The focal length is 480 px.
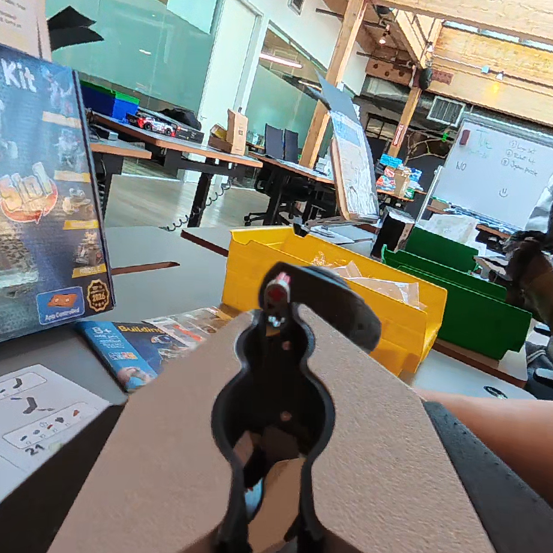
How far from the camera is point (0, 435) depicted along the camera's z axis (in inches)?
12.03

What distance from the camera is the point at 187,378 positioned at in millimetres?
100

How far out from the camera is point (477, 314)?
0.872 metres

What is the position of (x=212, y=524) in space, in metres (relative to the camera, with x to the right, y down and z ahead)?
(-0.010, 0.037, 0.066)

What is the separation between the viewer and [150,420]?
0.088 meters

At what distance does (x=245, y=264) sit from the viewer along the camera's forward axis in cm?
66.2

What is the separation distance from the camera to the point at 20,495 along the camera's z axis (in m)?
0.072

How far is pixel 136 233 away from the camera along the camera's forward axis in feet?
2.988

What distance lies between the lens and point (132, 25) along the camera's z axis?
5509 millimetres

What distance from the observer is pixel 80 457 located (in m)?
0.080
